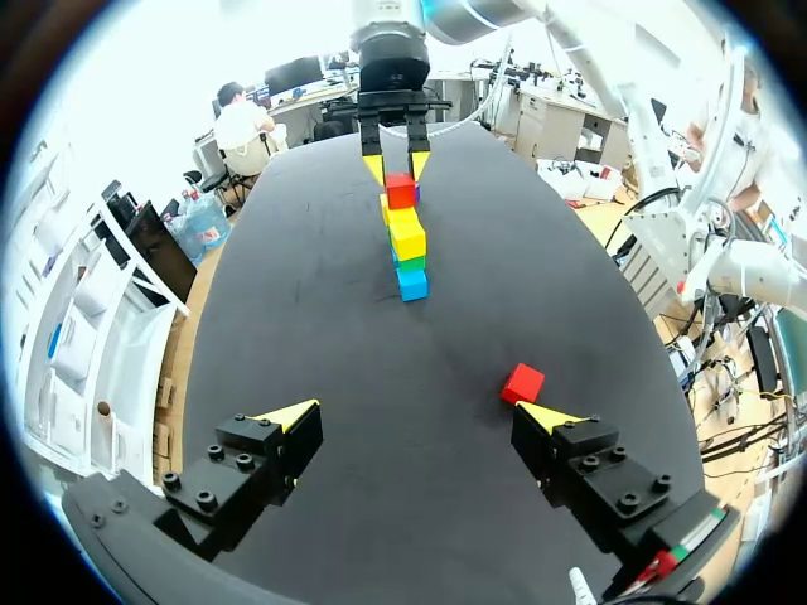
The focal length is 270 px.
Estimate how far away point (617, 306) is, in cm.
30.4
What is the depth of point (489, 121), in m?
2.250
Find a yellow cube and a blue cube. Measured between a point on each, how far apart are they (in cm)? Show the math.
Yellow cube: pixel (407, 233), depth: about 25.9 cm
Blue cube: pixel (412, 282), depth: about 30.1 cm
Difference across the image: about 4.6 cm
Depth difference = 30.1 - 25.9 = 4.2 cm
Straight-line distance = sqrt(difference across the image^2 + depth difference^2) = sqrt(4.6^2 + 4.2^2) = 6.2 cm
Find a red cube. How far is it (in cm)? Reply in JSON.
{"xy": [525, 383], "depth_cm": 22.9}
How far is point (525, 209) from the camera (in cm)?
42.7
